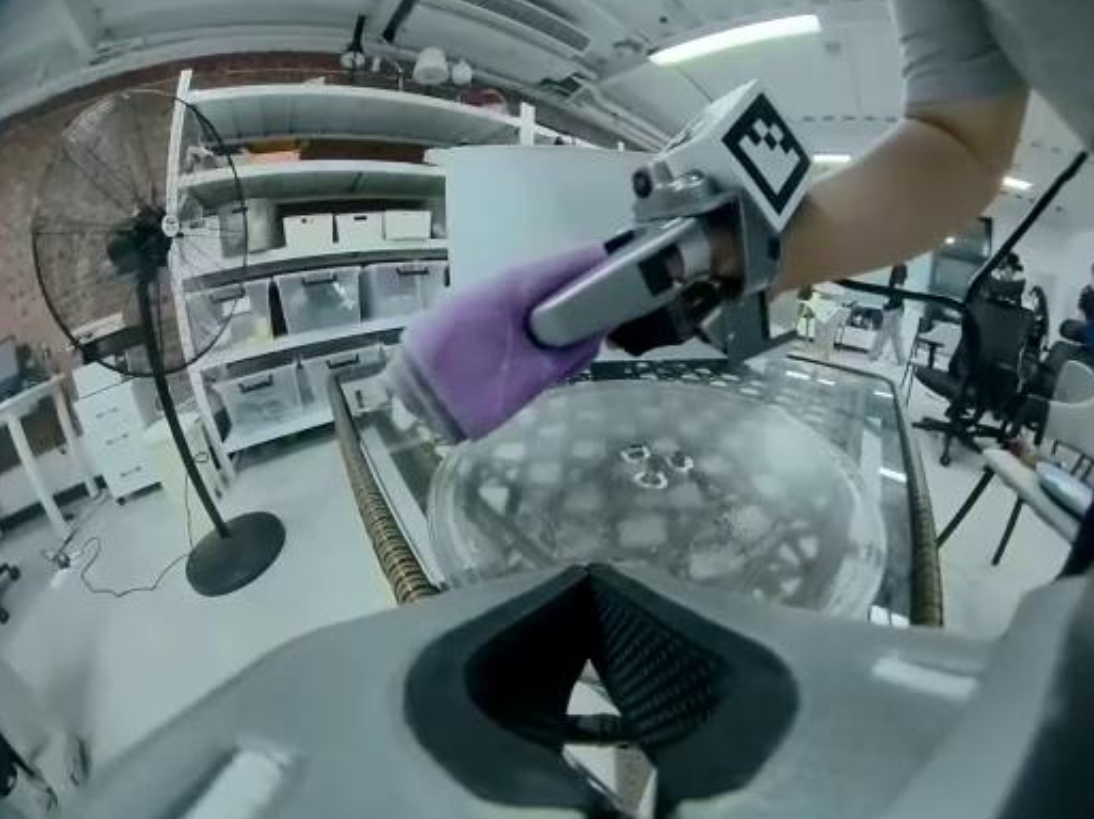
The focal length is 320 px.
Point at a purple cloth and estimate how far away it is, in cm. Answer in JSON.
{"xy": [465, 370], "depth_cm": 15.0}
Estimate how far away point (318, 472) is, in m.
1.302
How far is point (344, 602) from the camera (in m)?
0.801
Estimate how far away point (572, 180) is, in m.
0.300
